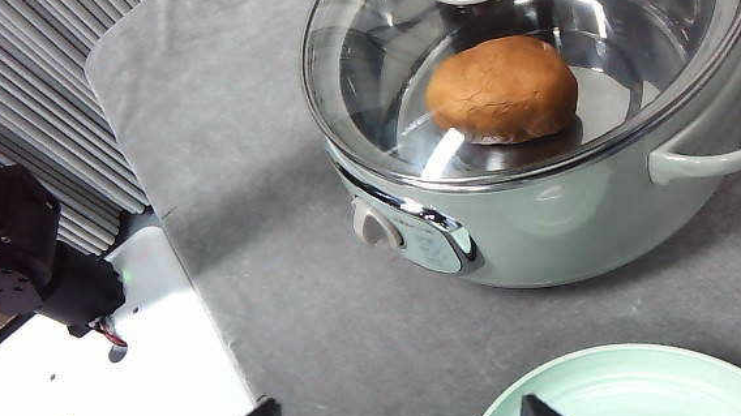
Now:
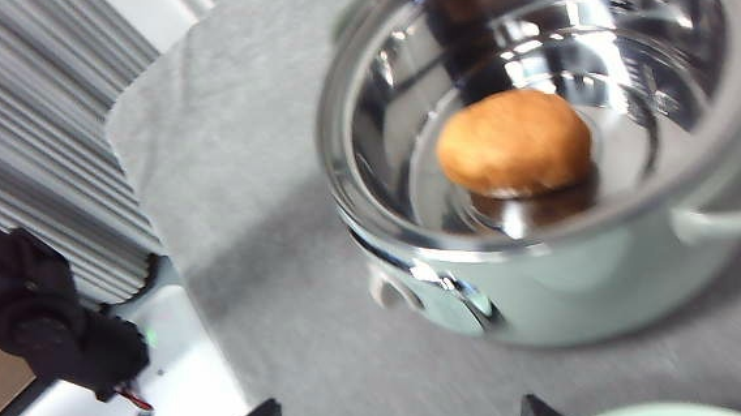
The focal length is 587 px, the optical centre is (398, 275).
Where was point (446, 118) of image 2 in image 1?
[438, 62]
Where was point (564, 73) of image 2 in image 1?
[554, 30]
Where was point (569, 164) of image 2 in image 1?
[554, 113]
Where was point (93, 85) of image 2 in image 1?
[70, 32]
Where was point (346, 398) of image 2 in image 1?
[322, 337]
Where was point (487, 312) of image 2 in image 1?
[466, 249]
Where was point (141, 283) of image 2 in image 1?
[112, 239]
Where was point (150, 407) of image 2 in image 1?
[125, 344]
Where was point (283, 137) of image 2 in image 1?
[269, 84]
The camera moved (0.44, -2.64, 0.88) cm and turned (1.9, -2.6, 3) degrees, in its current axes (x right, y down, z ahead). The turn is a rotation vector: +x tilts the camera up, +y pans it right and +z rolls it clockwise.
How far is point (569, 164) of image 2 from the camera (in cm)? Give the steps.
In image 1: (554, 113)
Lens distortion: small
Corrected for the turn = (554, 113) rotated by (-1.9, 2.6, -3) degrees = (573, 123)
Disparity in y = 123 − 164 = -41 px
Pixels from centre = 123 − 275 = -152 px
Depth = (focal length × move down − pixels from centre × move ahead) ÷ disparity = (587 × (-2.64) − (-152) × 0.88) ÷ (-41) = (-1549.68 − (-133.76)) ÷ (-41) = -1415.92 ÷ (-41) = 34.5 cm
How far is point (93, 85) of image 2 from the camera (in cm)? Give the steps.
In image 1: (70, 32)
Lens distortion: small
Corrected for the turn = (70, 32) rotated by (-1.9, 2.6, -3) degrees = (97, 76)
Disparity in y = 76 − 85 = -9 px, too small to triangulate
Estimated depth ≈ 143.5 cm
